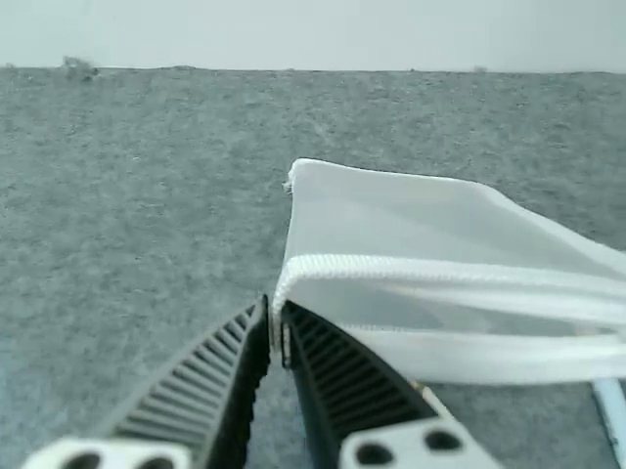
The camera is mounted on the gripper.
### what is distance of pixel (210, 386) to the camera
3.7 inches.

### If I'm looking through this camera, how far away is pixel (596, 116)?
12.8 inches.

### From pixel (621, 160), how far is pixel (71, 59)?
16.5 inches.

### Pixel (210, 386) to pixel (312, 334), how far?
1.2 inches.

### Okay, pixel (312, 334) versus pixel (470, 89): which one's closer to the camera?
Pixel (312, 334).

### What's the distance to pixel (71, 59) from the camera position?
14.2 inches.

